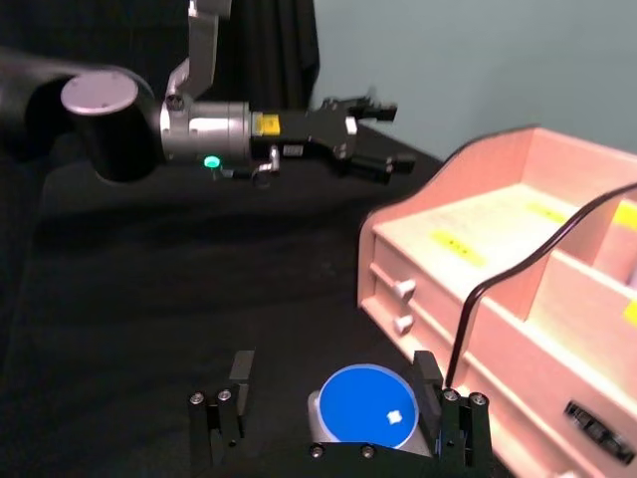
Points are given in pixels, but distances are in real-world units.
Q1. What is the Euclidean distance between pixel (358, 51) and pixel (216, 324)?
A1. That's roughly 66.5 cm.

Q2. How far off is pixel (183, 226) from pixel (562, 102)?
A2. approx 48.1 cm

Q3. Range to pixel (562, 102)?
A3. The camera is 46.0 cm from pixel (562, 102).

